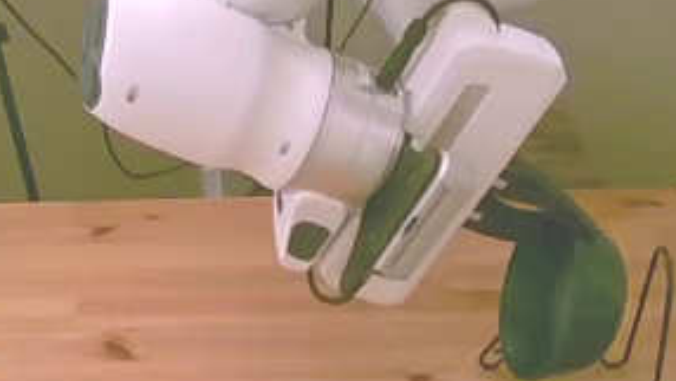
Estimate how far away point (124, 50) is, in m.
0.471
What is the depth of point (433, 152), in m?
0.550
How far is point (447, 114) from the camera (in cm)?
53.3
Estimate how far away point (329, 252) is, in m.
0.580
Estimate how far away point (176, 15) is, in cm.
47.9
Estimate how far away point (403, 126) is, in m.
0.534
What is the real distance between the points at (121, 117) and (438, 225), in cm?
20.9
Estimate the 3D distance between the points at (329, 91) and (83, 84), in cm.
13.2
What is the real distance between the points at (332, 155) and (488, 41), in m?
0.104
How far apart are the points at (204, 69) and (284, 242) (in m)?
0.133
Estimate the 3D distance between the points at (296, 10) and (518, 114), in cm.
14.0
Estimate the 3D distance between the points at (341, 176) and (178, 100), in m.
0.100
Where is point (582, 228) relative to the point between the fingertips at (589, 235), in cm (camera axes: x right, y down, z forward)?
-1.0, -0.4, -2.0
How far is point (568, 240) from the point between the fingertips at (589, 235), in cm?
2.3
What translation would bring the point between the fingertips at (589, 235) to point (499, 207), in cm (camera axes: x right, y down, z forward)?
-6.8, -1.7, -3.7
